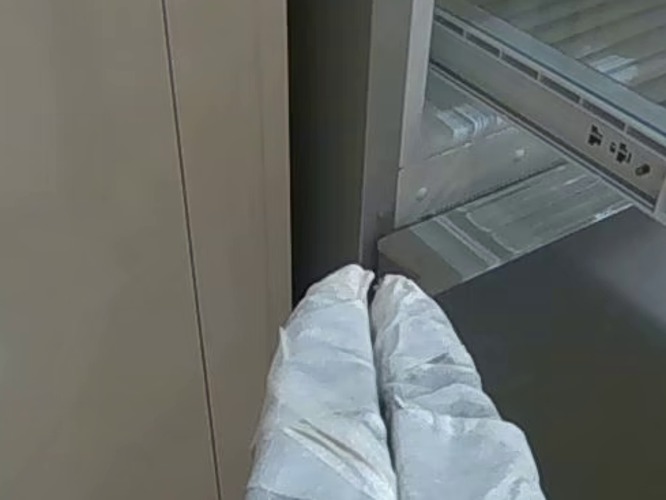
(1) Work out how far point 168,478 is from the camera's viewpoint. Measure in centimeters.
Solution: I'd estimate 61.4 centimeters.
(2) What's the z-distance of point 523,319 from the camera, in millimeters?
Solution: 593 millimeters from the camera.
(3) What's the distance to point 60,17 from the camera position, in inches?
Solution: 15.3 inches or so.
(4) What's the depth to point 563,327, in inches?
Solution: About 24.8 inches.
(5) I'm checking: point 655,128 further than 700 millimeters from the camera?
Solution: no
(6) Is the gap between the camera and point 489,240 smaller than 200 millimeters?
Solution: no
